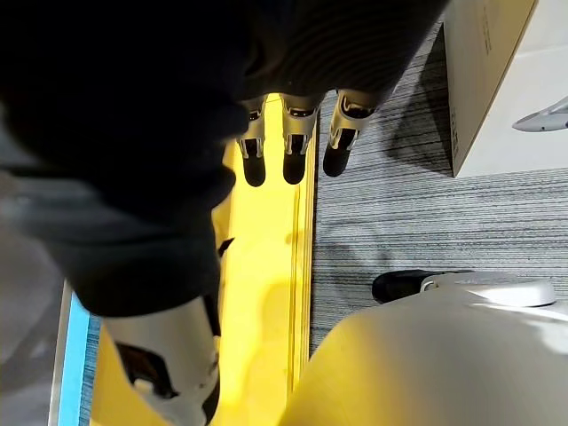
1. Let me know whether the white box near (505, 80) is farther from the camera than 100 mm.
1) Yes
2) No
1) Yes
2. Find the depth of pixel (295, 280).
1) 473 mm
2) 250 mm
1) 473 mm
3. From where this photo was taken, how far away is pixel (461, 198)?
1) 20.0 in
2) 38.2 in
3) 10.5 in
1) 20.0 in
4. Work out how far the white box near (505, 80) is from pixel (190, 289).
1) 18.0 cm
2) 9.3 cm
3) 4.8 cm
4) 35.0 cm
4) 35.0 cm
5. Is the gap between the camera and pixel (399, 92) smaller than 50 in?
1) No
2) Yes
2) Yes
